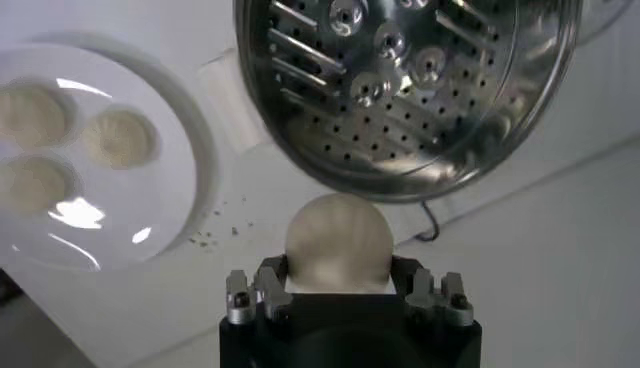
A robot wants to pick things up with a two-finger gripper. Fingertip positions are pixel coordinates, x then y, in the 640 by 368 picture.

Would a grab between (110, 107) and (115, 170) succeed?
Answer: Yes

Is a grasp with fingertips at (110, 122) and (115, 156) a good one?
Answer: No

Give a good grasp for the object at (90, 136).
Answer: [[98, 109], [137, 168]]

